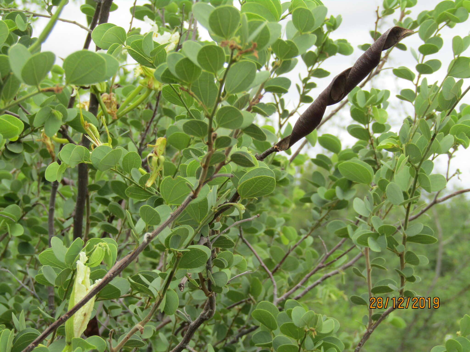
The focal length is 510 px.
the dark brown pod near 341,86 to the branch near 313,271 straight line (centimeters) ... 23
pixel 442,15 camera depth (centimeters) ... 44
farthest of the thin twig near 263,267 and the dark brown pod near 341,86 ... thin twig
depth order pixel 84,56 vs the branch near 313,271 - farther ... branch near 313,271
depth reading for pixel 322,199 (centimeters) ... 49
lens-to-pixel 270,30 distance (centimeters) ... 26
